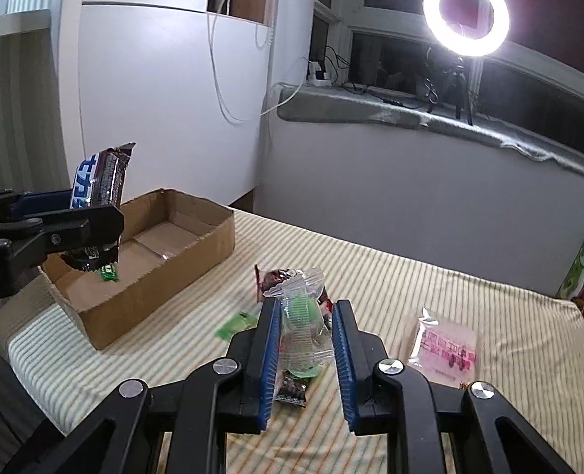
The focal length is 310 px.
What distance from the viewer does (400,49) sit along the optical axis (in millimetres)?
1252

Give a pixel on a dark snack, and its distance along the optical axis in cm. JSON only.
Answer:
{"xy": [292, 388], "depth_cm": 25.7}

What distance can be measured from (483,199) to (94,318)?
90.4cm

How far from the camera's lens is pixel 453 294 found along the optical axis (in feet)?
1.297

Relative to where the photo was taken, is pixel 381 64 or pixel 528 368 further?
pixel 381 64

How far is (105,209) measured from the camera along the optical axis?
0.405 ft

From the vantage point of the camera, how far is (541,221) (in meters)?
0.687

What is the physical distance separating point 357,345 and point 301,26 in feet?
3.662

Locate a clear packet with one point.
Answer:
(304,328)

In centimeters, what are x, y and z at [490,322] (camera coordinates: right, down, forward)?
(27.0, 11.9, 34.5)

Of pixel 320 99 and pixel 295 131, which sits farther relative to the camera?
pixel 295 131

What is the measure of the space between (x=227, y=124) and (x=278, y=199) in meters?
0.339

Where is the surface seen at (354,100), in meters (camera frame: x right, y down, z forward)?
(0.169, -0.375, 0.774)

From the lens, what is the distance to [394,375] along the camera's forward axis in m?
0.073

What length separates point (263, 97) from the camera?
0.860 m

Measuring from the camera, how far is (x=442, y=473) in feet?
0.133

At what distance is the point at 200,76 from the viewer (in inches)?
22.94

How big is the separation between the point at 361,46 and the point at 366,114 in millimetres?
855

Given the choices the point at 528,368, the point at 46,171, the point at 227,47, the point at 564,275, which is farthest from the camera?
the point at 564,275

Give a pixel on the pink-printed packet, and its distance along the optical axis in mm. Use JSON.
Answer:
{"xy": [446, 348], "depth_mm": 271}

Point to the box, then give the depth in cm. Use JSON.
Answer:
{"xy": [182, 283], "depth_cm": 36.2}
